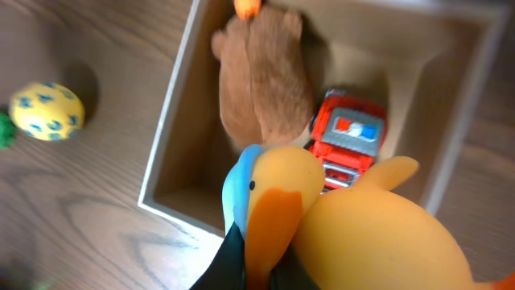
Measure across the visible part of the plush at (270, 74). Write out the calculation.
Real size: about 6.5 cm
Endpoints: (219, 81), (304, 70)
Size in the image = sqrt((304 - 219)^2 + (81 - 70)^2) = 86 px
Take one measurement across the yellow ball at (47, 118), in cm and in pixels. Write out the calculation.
Real size: about 6.1 cm
Endpoints: (47, 83), (47, 140)
Size in the image = 140 - 83 = 57 px
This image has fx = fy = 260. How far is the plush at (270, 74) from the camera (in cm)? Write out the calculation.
Depth = focal length * real size / size in the image = 260 * 6.5 / 86 = 19.7 cm
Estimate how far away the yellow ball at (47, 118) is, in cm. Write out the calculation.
Depth = focal length * real size / size in the image = 260 * 6.1 / 57 = 27.8 cm
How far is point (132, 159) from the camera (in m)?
0.30
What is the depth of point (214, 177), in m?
0.28
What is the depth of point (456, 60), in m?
0.17
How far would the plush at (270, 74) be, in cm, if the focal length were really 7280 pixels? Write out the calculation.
Depth = focal length * real size / size in the image = 7280 * 6.5 / 86 = 550.2 cm
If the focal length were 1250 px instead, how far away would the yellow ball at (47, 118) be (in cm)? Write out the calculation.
Depth = focal length * real size / size in the image = 1250 * 6.1 / 57 = 133.8 cm
